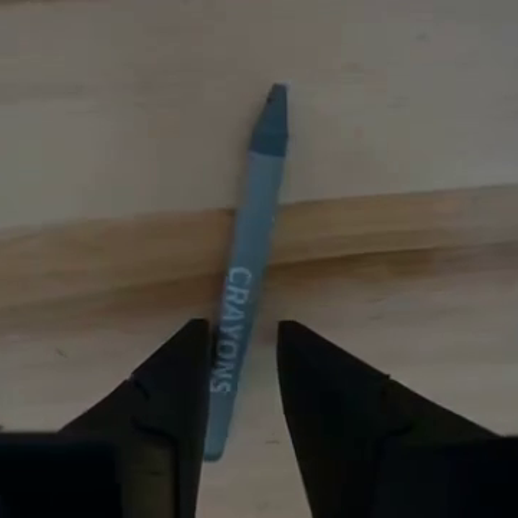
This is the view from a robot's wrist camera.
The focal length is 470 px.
Estimate the actual length of the short grey-blue wax crayon. Measure in mm. Leave out the unit.
95
Range to the short grey-blue wax crayon (mm)? Leave out the unit.
105
